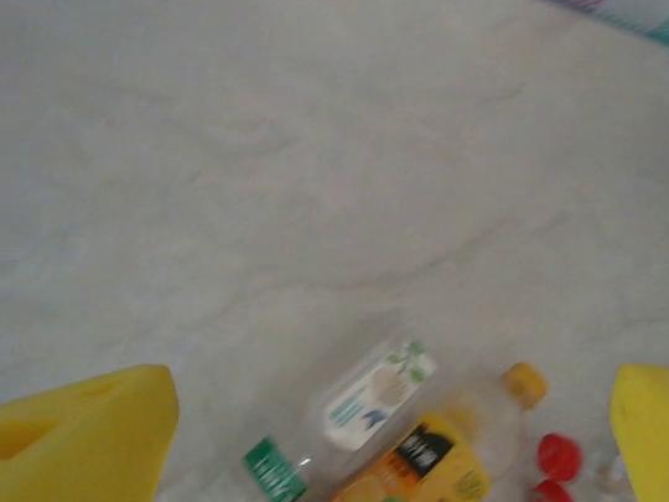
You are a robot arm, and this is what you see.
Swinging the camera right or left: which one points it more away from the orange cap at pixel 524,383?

left

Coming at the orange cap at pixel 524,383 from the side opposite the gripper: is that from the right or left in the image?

right

